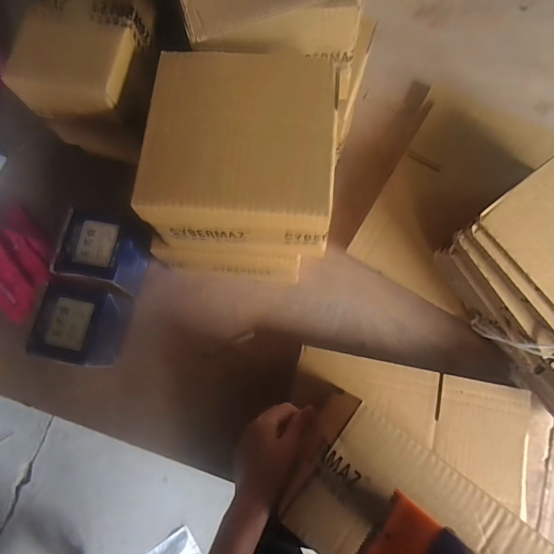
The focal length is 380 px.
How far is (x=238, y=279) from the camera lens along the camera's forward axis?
25.18 inches

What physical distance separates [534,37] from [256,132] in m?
0.686

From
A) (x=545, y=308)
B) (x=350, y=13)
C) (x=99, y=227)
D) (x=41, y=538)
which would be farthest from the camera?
(x=41, y=538)

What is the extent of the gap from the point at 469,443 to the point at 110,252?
0.580 metres

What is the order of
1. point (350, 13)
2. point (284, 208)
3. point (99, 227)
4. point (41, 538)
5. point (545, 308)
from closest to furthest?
point (284, 208), point (350, 13), point (545, 308), point (99, 227), point (41, 538)

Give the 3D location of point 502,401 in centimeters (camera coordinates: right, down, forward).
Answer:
(32.0, 17.6, 54.2)

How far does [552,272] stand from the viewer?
0.511 metres

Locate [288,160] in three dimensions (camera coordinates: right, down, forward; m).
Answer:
(0.012, -0.120, 0.393)

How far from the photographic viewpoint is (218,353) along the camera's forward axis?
2.044 feet

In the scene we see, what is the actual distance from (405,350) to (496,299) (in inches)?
5.94

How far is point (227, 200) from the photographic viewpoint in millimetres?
385

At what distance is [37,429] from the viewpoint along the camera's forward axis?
136.3cm

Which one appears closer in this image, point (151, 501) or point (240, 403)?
point (240, 403)

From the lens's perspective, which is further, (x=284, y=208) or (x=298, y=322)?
(x=298, y=322)

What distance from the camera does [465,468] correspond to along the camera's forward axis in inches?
20.73

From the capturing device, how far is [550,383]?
52.3 cm

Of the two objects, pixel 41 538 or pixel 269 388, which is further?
pixel 41 538

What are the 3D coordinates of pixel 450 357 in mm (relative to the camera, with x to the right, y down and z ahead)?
(272, 126, 598)

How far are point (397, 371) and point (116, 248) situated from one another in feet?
1.481

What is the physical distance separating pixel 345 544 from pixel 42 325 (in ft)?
1.563

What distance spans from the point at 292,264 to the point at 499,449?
388 mm

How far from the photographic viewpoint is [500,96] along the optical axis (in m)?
0.708

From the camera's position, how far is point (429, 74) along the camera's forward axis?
2.342 feet
